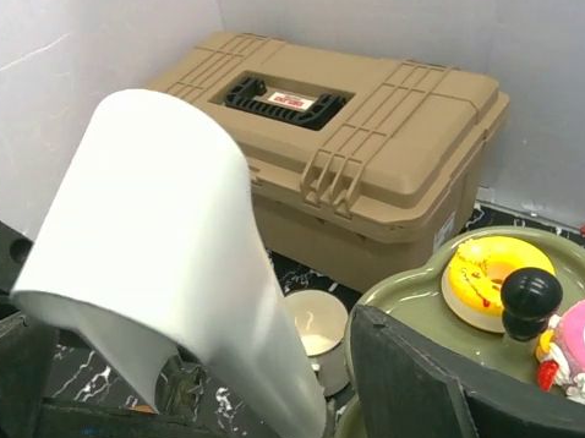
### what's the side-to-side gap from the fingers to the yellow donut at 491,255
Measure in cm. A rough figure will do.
18 cm right

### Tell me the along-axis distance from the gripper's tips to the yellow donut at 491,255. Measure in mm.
~133 mm

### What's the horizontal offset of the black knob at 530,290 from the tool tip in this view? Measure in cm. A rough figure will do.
16 cm right

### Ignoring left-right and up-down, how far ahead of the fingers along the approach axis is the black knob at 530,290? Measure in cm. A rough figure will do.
~7 cm

